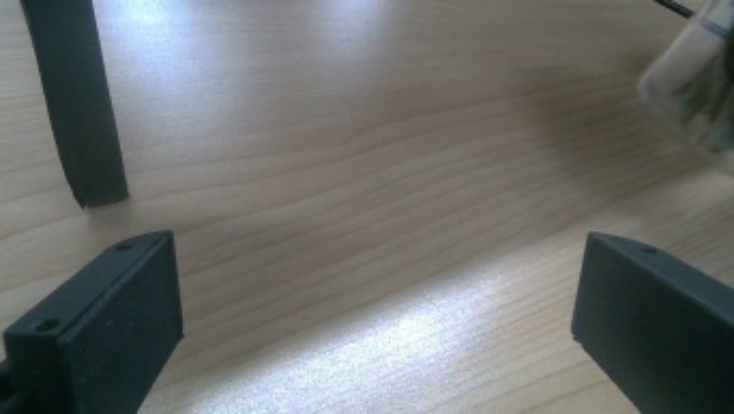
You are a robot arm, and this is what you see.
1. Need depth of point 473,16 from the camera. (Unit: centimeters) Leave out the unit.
30.2
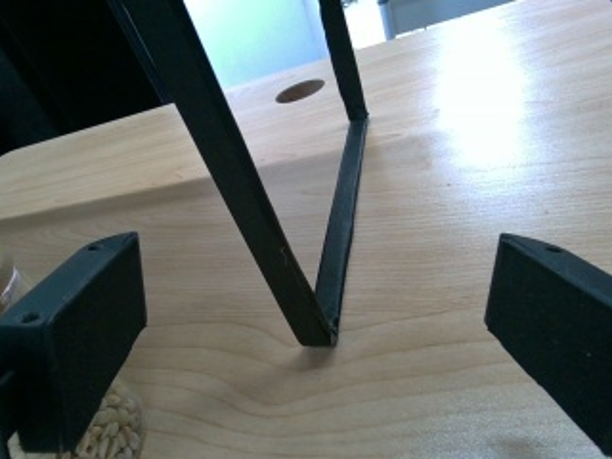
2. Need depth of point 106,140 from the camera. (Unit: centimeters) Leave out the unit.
48.7
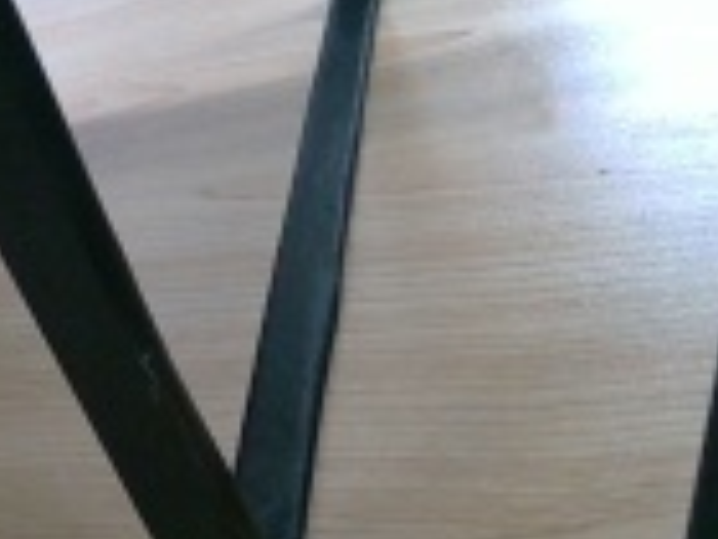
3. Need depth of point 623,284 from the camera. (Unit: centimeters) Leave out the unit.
19.4
